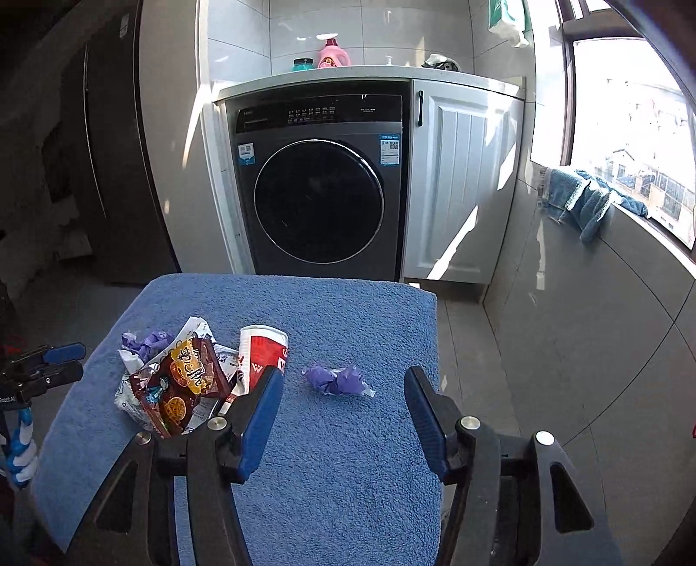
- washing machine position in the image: (320, 182)
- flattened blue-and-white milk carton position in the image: no flattened blue-and-white milk carton in this image
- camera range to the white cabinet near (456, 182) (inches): 31.7
